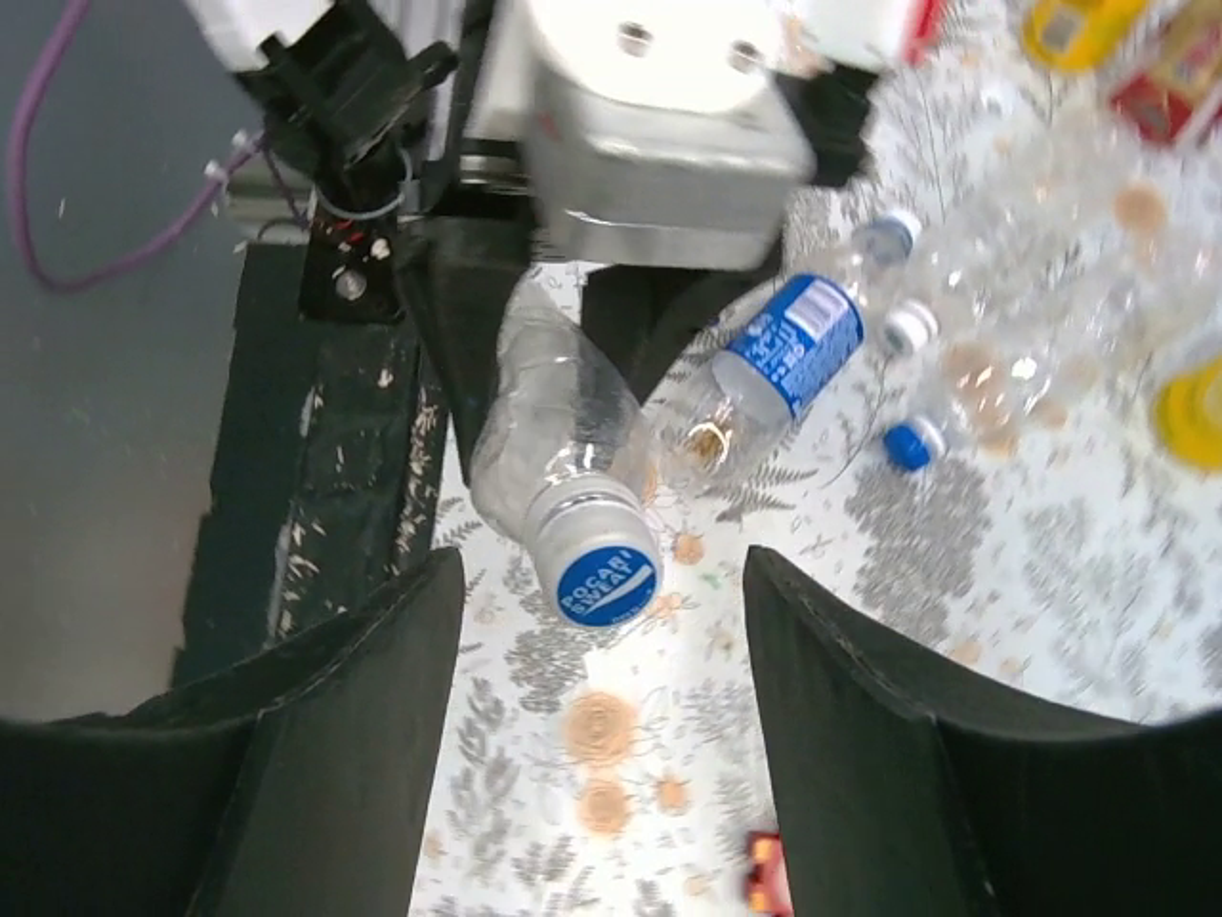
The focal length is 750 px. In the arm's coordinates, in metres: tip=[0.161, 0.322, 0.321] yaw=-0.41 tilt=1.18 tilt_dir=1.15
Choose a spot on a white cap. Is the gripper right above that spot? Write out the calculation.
White cap: at (592, 545)
Going straight down, the gripper lands at: (603, 584)
Error right in the picture: about -0.003 m
Error up in the picture: about 0.009 m
Picture right, in the arm's axes = (cos(yaw), sin(yaw)) = (cos(-0.41), sin(-0.41)) = (0.917, -0.399)
Picture up, in the arm's axes = (-sin(yaw), cos(yaw)) = (0.399, 0.917)
Move = error right * picture right + error up * picture up = -0.003 * (0.917, -0.399) + 0.009 * (0.399, 0.917) = (0.001, 0.009) m
Target = tip + move = (0.161, 0.322) + (0.001, 0.009) = (0.162, 0.331) m
Distance to move = sqrt(0.001^2 + 0.009^2) = 0.009 m
Lined up (within 0.02 m)? 0.009 < 0.02, so yes
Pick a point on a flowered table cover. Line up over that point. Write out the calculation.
Flowered table cover: at (1054, 562)
Going straight down, the gripper lands at: (603, 584)
Error right in the picture: about 0.279 m
Error up in the picture: about 0.055 m
Picture right, in the arm's axes = (cos(yaw), sin(yaw)) = (cos(-0.41), sin(-0.41)) = (0.917, -0.399)
Picture up, in the arm's axes = (-sin(yaw), cos(yaw)) = (0.399, 0.917)
Move = error right * picture right + error up * picture up = 0.279 * (0.917, -0.399) + 0.055 * (0.399, 0.917) = (0.278, -0.061) m
Target = tip + move = (0.161, 0.322) + (0.278, -0.061) = (0.439, 0.261) m
Distance to move = sqrt(0.278^2 + (-0.061)^2) = 0.285 m
Lined up already (within 0.02 m)? 0.285 >= 0.02, so no
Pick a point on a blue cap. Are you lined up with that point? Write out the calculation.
Blue cap: at (909, 453)
Going straight down, the gripper lands at: (603, 584)
Error right in the picture: about 0.184 m
Error up in the picture: about 0.114 m
Picture right, in the arm's axes = (cos(yaw), sin(yaw)) = (cos(-0.41), sin(-0.41)) = (0.917, -0.399)
Picture up, in the arm's axes = (-sin(yaw), cos(yaw)) = (0.399, 0.917)
Move = error right * picture right + error up * picture up = 0.184 * (0.917, -0.399) + 0.114 * (0.399, 0.917) = (0.214, 0.031) m
Target = tip + move = (0.161, 0.322) + (0.214, 0.031) = (0.375, 0.353) m
Distance to move = sqrt(0.214^2 + 0.031^2) = 0.216 m
Lined up (within 0.02 m)? 0.216 >= 0.02, so no
